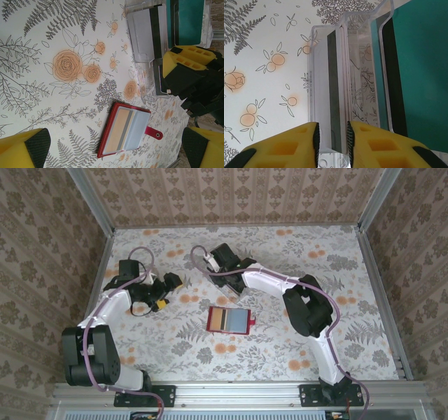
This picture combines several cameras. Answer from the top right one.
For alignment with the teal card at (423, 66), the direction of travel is right.
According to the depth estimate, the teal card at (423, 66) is 0.09 m from the camera.
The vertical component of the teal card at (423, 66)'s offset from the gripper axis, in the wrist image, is 0.03 m up.
